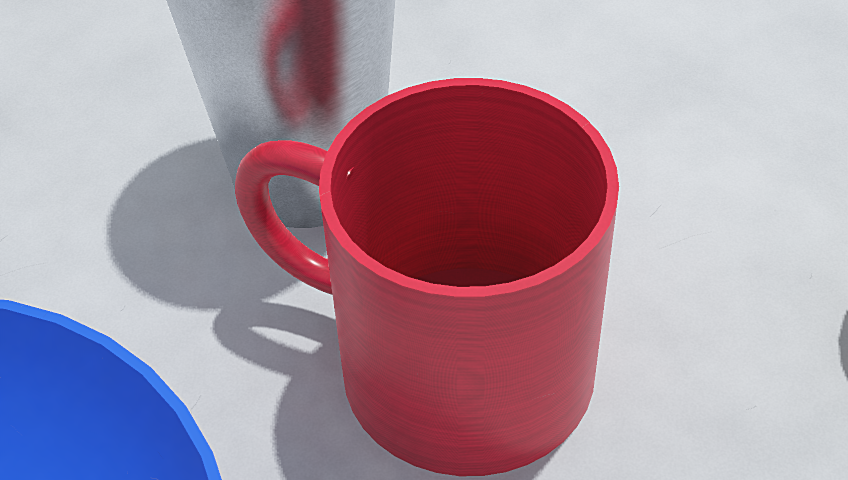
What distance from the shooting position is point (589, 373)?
373 millimetres

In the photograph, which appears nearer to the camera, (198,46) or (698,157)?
(198,46)

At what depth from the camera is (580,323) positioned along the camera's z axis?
342 mm

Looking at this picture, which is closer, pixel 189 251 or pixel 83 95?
pixel 189 251

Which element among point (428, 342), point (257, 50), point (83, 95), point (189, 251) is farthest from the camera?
point (83, 95)

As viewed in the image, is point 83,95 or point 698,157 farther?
point 83,95

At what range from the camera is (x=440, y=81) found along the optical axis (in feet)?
1.189

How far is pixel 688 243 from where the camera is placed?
17.00 inches

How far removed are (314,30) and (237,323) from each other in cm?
10.3

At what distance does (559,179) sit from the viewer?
1.223 feet

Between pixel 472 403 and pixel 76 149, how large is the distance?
200 millimetres

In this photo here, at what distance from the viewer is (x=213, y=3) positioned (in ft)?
1.173

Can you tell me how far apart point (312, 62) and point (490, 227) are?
77 mm

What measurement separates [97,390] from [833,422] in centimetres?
21.3

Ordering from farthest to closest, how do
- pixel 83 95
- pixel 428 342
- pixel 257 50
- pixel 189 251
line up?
pixel 83 95
pixel 189 251
pixel 257 50
pixel 428 342

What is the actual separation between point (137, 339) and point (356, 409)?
78mm

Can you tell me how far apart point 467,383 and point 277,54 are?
10.9 cm

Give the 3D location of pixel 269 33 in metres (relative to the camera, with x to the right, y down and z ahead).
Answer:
(-0.043, -0.058, 0.363)

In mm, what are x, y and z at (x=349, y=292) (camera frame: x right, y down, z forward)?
(-19, 14, 337)

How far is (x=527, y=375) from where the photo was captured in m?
0.343

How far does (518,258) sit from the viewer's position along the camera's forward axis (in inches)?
16.22

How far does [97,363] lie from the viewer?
1.127 ft

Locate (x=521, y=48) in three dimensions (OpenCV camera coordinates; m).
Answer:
(0.038, -0.074, 0.498)
